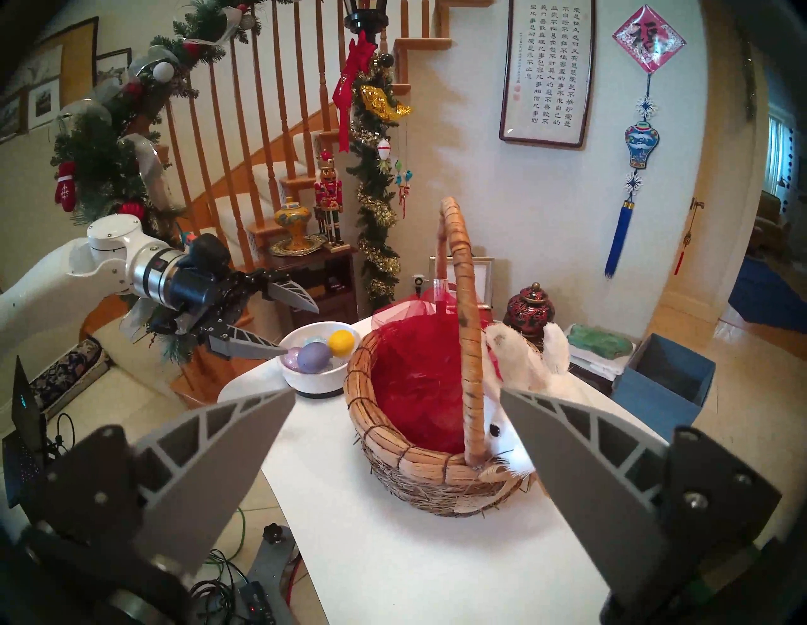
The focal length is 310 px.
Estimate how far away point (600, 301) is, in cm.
135.8
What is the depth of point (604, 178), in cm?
115.3
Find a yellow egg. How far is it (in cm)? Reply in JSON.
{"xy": [340, 341], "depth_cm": 46.1}
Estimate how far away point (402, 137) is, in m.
1.356
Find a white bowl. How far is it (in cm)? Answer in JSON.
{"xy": [312, 385], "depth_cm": 42.9}
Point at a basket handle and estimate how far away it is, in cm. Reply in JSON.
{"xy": [452, 231], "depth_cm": 22.3}
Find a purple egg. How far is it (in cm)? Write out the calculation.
Pixel: (315, 357)
Endpoints: (297, 359), (331, 356)
Span in the image = sqrt((331 - 297)^2 + (359 - 356)^2) = 34 px
Physical span ≈ 4.7 cm
Distance from the camera = focal length * physical span / span in the image = 310 * 4.7 / 34 = 42.9 cm
